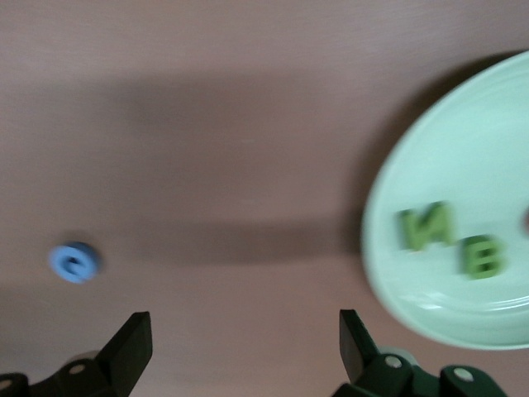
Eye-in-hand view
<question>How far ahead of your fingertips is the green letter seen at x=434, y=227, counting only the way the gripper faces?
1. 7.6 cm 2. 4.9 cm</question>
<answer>2</answer>
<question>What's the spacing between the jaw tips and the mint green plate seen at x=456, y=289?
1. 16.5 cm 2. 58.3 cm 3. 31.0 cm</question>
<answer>1</answer>
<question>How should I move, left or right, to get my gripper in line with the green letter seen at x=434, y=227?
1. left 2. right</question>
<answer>2</answer>
